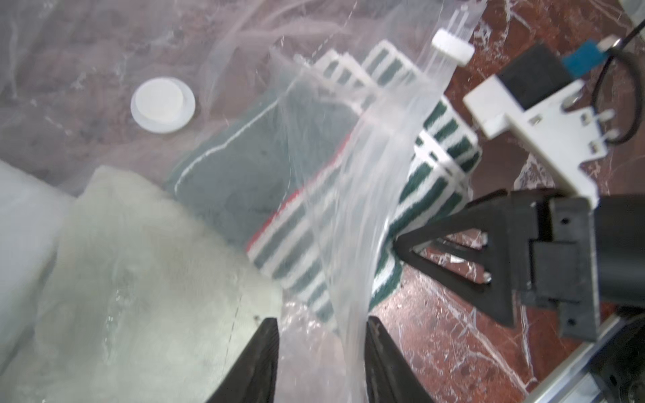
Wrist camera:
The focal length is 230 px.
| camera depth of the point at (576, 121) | 12.6 centimetres |
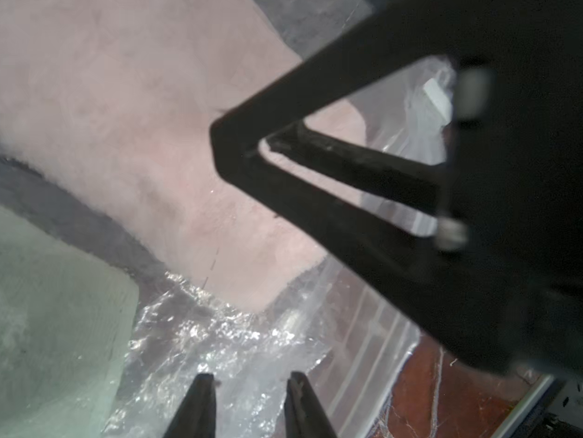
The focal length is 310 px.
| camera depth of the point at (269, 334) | 21.0 centimetres |
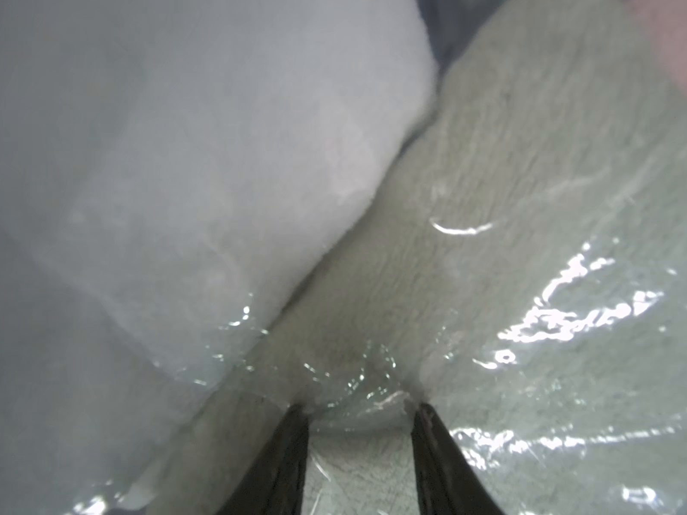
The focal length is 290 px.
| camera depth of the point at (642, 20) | 6.3 centimetres |
